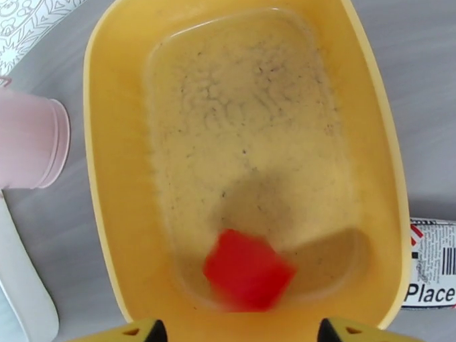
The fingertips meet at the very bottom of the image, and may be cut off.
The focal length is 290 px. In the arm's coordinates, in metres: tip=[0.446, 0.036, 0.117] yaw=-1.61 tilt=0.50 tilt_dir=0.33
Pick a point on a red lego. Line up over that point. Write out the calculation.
Red lego: at (249, 268)
Where the gripper would land: (277, 271)
Error right in the picture ≈ -0.016 m
Error up in the picture ≈ 0.003 m
Picture right, in the arm's axes = (cos(yaw), sin(yaw)) = (cos(-1.61), sin(-1.61)) = (-0.039, -0.999)
Picture up, in the arm's axes = (-sin(yaw), cos(yaw)) = (0.999, -0.039)
Move = error right × picture right + error up × picture up = -0.016 × (-0.039, -0.999) + 0.003 × (0.999, -0.039) = (0.004, 0.016) m
Target = tip + move = (0.446, 0.036) + (0.004, 0.016) = (0.450, 0.052) m
Length of the move = √(0.004² + 0.016²) = 0.016 m
Lined up to begin with (within 0.02 m)? 0.016 < 0.02, so yes
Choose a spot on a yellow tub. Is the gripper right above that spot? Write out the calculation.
Yellow tub: at (105, 188)
Where the gripper would land: (277, 271)
Error right in the picture ≈ -0.092 m
Error up in the picture ≈ 0.052 m
Picture right, in the arm's axes = (cos(yaw), sin(yaw)) = (cos(-1.61), sin(-1.61)) = (-0.039, -0.999)
Picture up, in the arm's axes = (-sin(yaw), cos(yaw)) = (0.999, -0.039)
Move = error right × picture right + error up × picture up = -0.092 × (-0.039, -0.999) + 0.052 × (0.999, -0.039) = (0.056, 0.090) m
Target = tip + move = (0.446, 0.036) + (0.056, 0.090) = (0.502, 0.126) m
Length of the move = √(0.056² + 0.090²) = 0.106 m
Lined up (within 0.02 m)? 0.106 ≥ 0.02, so no
